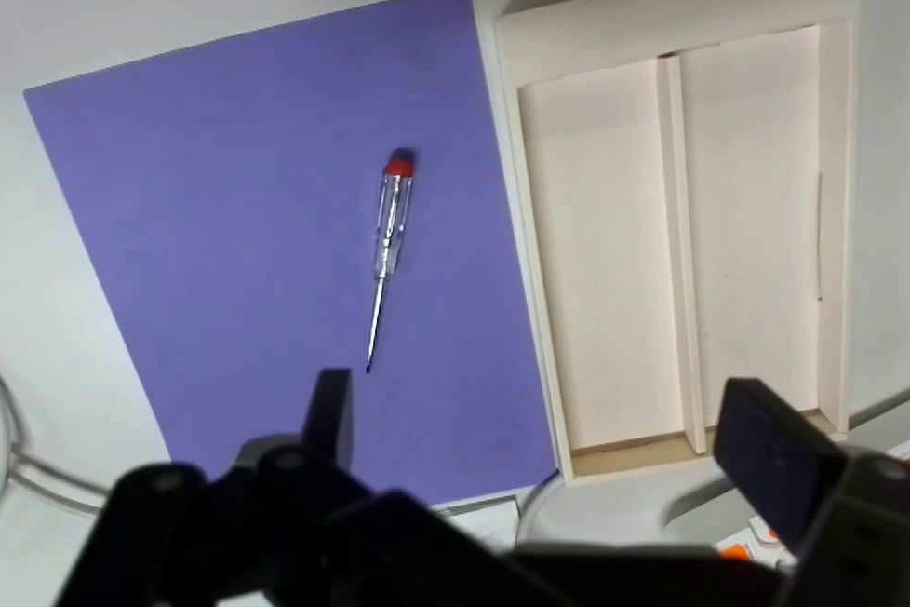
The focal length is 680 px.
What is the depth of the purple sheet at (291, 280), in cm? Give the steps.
Physical span: about 25.7 cm
Edges: (118, 321), (511, 230)
Span in pixels = sqrt((511 - 118)^2 + (321 - 230)^2) = 403 px
Distance from the camera = focal length * physical span / span in pixels = 680 * 25.7 / 403 = 43.4 cm
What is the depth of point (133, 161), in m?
0.404
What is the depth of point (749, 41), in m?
0.375
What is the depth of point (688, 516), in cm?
48.9
